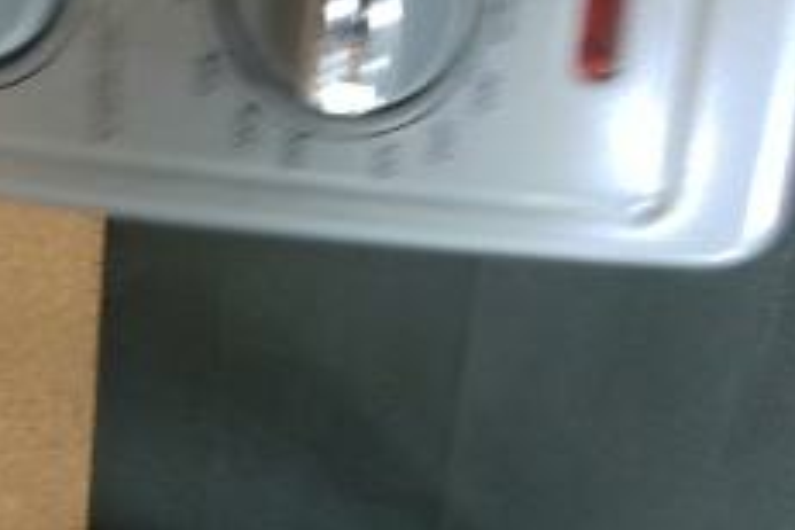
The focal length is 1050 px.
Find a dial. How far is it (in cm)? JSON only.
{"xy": [352, 25], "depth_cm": 14.0}
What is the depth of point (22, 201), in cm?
17.5
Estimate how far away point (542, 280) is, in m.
0.502
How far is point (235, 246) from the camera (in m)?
0.535
